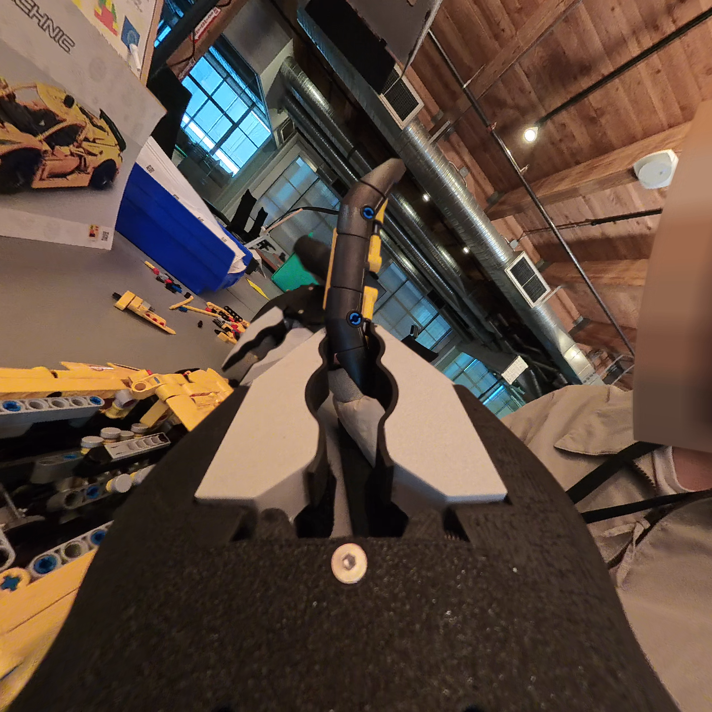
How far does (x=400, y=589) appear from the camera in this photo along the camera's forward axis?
0.047 meters

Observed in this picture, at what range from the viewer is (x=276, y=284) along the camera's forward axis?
4.925ft

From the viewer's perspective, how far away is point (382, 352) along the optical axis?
0.113 m

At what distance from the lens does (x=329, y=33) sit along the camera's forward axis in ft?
2.320

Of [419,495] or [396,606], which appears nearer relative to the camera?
[396,606]

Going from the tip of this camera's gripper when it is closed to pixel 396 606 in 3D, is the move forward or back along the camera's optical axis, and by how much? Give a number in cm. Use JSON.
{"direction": "back", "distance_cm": 10.8}

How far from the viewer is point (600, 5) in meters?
1.977

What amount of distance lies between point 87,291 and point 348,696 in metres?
0.383

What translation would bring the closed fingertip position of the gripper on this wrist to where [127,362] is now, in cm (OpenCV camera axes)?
(-20.1, 2.0, 11.0)

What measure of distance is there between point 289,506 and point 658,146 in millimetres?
3397

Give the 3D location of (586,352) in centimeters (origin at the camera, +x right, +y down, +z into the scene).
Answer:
(354.7, -6.0, 460.4)

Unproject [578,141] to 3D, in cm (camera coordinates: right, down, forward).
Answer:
(207.3, -199.7, 278.5)

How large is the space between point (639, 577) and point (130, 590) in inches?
15.30

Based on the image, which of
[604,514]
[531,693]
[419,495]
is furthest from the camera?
[604,514]

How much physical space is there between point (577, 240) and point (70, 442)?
15.752 ft

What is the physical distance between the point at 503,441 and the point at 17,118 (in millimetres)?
386

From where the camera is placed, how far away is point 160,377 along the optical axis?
0.163 metres

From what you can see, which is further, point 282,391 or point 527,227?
point 527,227

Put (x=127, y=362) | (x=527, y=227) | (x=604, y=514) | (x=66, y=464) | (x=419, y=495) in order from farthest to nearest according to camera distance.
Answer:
(x=527, y=227), (x=604, y=514), (x=127, y=362), (x=66, y=464), (x=419, y=495)

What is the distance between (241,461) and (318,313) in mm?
312

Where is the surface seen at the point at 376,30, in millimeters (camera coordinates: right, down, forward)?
(47, -739, 679)

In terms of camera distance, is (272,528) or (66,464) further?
(66,464)

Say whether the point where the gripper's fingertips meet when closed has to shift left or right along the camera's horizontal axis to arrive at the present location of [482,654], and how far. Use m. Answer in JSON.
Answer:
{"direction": "right", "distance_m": 0.017}

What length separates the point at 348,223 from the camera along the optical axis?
11.9 cm

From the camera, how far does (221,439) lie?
0.076 m

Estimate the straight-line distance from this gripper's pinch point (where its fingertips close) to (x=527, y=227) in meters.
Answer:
4.905

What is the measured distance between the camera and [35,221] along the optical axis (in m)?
0.286
